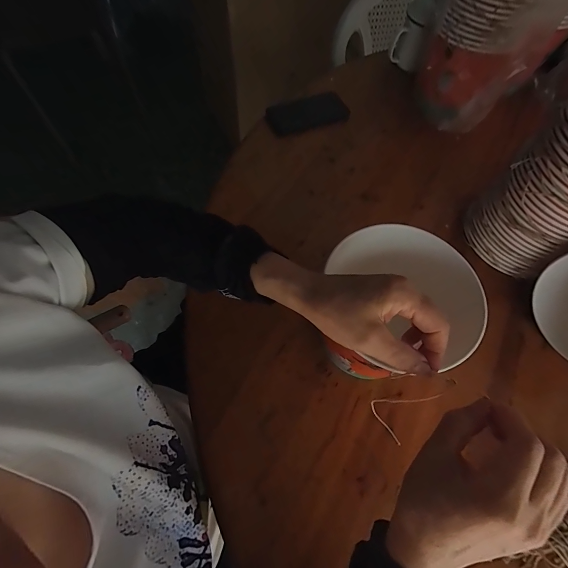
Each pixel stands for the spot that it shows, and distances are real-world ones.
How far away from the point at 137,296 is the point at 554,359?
1.215 metres

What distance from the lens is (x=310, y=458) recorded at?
1.178 ft

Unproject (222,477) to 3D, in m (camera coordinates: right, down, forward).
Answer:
(-0.070, 0.223, 0.358)

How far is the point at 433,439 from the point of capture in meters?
0.227

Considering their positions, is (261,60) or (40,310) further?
(261,60)

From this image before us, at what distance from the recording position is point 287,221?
0.515 m

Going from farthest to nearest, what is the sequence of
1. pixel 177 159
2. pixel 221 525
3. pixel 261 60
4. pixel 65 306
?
1. pixel 177 159
2. pixel 261 60
3. pixel 221 525
4. pixel 65 306

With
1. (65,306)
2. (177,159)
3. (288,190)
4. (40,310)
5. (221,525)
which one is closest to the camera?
(40,310)

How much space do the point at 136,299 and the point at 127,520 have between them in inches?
41.88

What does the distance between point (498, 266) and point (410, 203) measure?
16.9cm

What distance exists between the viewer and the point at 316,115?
25.00 inches

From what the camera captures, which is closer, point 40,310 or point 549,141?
point 40,310

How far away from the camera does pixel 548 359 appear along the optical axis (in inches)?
16.91

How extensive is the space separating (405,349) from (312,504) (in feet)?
0.749

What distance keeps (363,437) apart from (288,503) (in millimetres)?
113

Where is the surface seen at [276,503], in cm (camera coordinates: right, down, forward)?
(-0.8, 24.1, 34.1)

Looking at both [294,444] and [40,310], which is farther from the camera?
[294,444]

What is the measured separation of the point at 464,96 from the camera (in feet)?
1.942

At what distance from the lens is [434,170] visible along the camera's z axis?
0.595m

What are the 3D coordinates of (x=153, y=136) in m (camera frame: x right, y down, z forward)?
(-0.635, -0.718, 1.514)

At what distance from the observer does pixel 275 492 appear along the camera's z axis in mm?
346

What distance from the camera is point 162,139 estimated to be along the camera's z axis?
1.530 m

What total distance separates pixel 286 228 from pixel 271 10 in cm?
115.4
